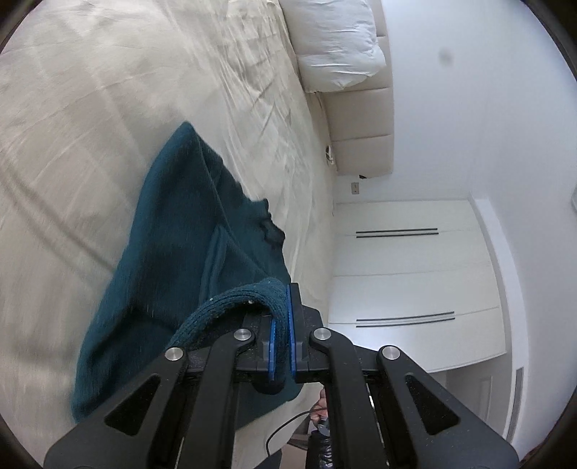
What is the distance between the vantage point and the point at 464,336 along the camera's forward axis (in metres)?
1.45

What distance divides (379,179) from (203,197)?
94.60 inches

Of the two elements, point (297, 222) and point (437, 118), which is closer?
point (297, 222)

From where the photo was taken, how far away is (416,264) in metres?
2.04

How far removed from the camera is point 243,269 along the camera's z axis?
27.8 cm

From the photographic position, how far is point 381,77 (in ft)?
4.03

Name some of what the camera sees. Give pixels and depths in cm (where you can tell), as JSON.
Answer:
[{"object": "wide bed", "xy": [108, 108]}, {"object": "padded headboard", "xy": [360, 126], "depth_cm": 164.4}, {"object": "white pillow", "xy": [335, 43]}, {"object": "teal knitted garment", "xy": [187, 259], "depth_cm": 17.4}]

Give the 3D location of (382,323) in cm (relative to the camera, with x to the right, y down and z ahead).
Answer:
(93.5, 82.3, 185.5)

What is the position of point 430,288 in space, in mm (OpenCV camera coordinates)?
(1471, 520, 1847)

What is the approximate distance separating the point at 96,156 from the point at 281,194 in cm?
39.2

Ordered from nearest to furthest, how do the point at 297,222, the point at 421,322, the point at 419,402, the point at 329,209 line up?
the point at 419,402 < the point at 297,222 < the point at 329,209 < the point at 421,322

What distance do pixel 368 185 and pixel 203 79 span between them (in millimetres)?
2415

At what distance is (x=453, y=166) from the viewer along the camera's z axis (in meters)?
1.85

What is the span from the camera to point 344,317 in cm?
203.2

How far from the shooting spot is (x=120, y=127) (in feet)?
0.37

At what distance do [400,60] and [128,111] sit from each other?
1885 mm

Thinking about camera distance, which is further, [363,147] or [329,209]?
[363,147]

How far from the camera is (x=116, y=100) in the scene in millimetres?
102
